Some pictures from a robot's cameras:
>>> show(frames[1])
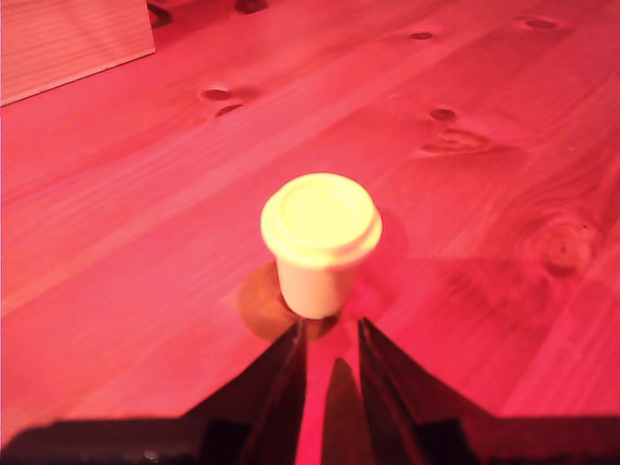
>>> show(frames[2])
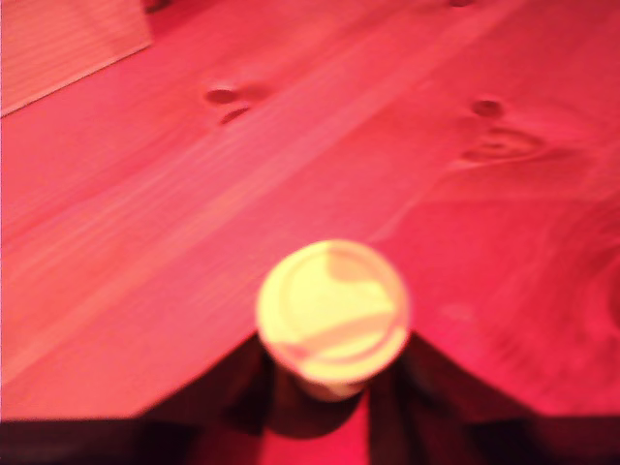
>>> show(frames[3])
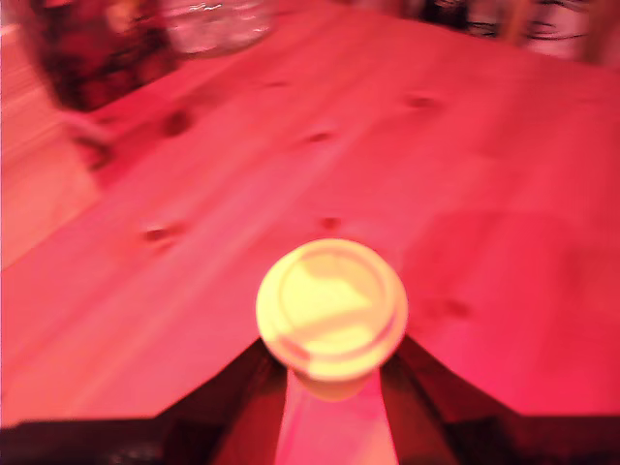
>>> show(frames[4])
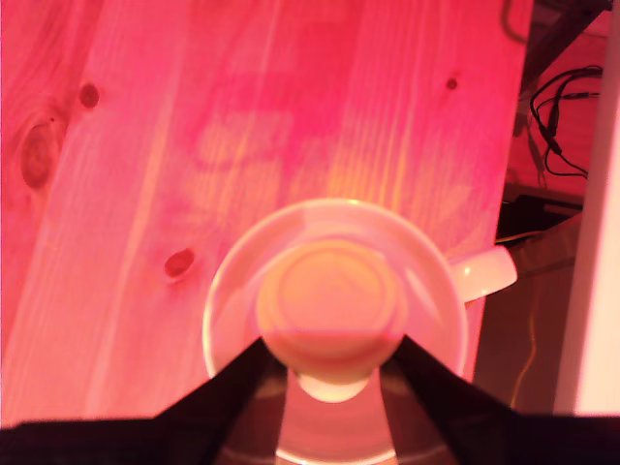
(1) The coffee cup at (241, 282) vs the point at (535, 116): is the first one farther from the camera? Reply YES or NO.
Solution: NO.
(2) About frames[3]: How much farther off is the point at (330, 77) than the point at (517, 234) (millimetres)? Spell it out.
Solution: One hundred forty-five millimetres.
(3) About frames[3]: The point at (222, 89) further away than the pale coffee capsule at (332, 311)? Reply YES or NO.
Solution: YES.
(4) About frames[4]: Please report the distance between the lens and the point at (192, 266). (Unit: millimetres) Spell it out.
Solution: Two hundred twenty millimetres.
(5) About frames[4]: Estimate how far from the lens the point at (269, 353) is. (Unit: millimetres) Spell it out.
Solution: One hundred four millimetres.
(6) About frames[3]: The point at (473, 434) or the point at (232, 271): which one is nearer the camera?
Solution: The point at (473, 434).
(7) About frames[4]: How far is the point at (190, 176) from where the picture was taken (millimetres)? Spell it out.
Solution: Two hundred twenty-six millimetres.
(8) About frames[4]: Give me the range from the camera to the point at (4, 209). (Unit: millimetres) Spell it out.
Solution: Two hundred twenty-seven millimetres.
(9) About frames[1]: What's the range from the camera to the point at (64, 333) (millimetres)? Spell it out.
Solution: One hundred forty-two millimetres.
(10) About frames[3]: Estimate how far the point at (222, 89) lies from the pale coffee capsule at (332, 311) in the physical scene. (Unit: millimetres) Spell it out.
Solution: Three hundred ninety-five millimetres.
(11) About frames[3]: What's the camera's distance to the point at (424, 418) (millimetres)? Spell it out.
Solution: Eighty-one millimetres.
